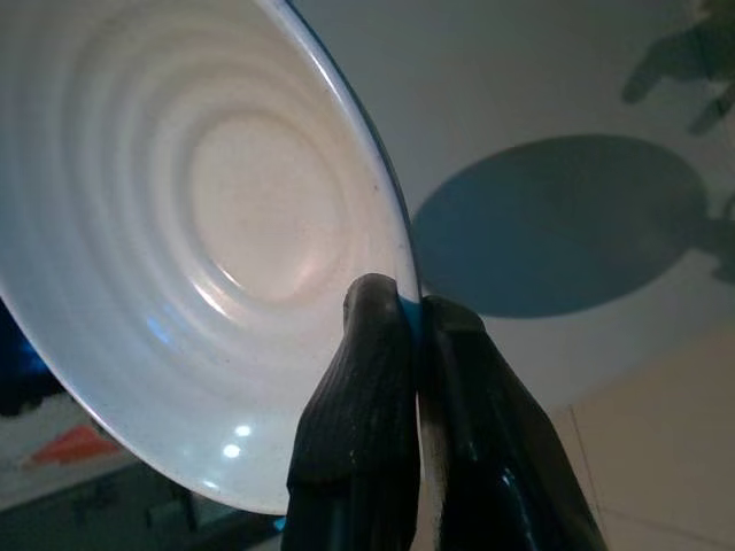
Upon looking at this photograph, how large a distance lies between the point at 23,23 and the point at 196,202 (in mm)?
67

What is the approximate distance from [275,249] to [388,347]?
9.7cm

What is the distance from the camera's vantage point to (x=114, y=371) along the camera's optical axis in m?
0.177

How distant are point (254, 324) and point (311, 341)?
0.091ft

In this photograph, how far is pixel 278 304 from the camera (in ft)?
0.552

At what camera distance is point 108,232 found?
0.174 meters

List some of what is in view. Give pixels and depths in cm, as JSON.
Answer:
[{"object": "bowl", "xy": [195, 231], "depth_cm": 17.3}]

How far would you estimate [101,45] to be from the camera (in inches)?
5.16

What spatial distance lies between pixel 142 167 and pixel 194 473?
4.26 inches

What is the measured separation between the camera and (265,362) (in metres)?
0.172

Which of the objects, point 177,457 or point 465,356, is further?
point 177,457

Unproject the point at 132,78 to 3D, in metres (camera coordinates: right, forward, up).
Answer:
(-0.073, 0.140, 0.060)

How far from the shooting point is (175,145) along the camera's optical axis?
0.156 m

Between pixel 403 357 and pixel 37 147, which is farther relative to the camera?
pixel 37 147

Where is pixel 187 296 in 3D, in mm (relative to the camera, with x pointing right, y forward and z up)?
(-72, 181, -8)

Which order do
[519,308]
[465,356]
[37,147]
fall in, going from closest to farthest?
1. [465,356]
2. [37,147]
3. [519,308]

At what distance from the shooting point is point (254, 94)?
0.432ft

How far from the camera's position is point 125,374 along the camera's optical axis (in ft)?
0.582
